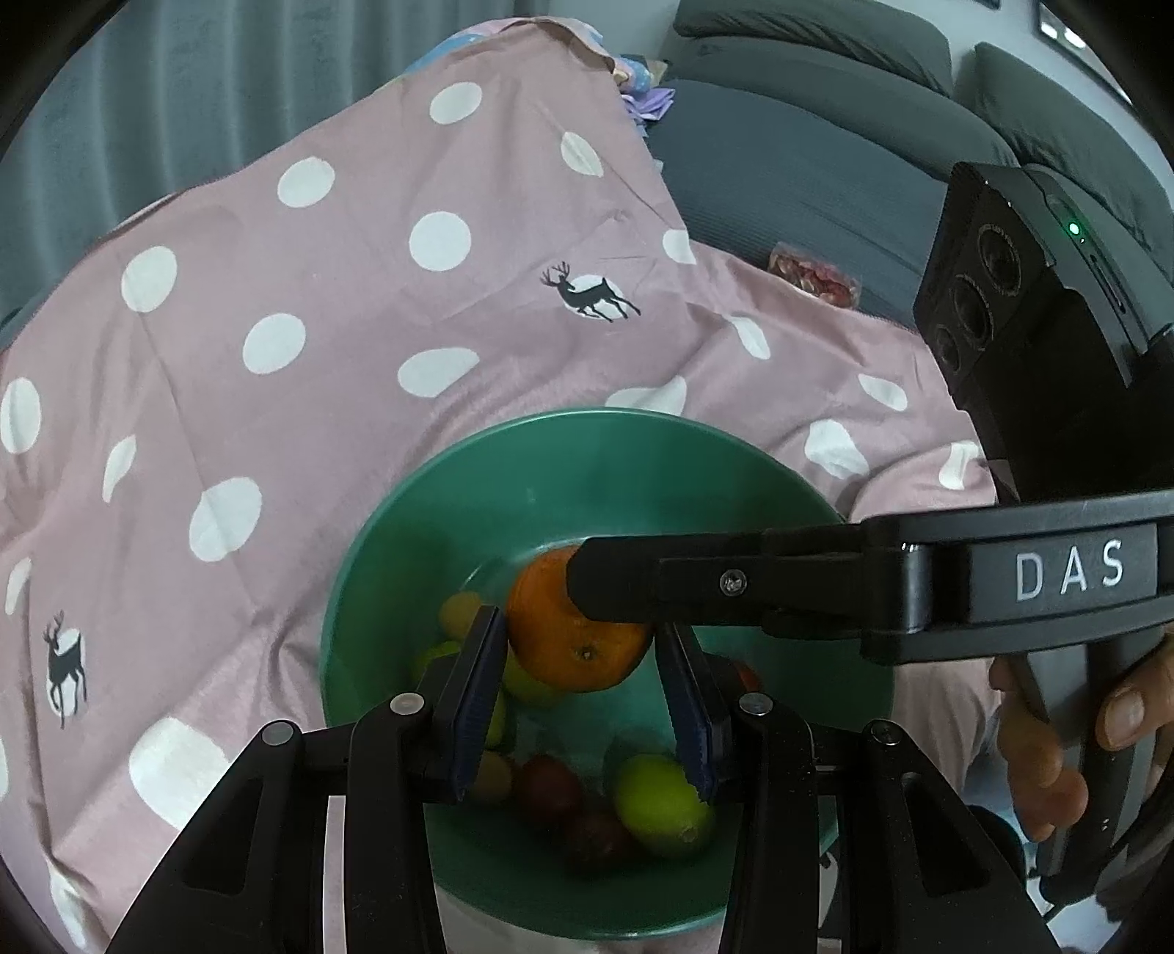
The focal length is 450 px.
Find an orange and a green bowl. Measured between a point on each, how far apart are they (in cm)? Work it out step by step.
Orange: pixel (572, 654), depth ≈ 11.2 cm
Green bowl: pixel (527, 485), depth ≈ 21.4 cm
Gap in the image plane ≈ 5.2 cm
Depth gap = 21.4 − 11.2 = 10.2 cm
Distance = √(gap in the image plane² + depth gap²) = √(5.2² + 10.2²) = 11.4 cm
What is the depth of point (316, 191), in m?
0.336
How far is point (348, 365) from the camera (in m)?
0.340
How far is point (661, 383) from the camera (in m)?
0.356
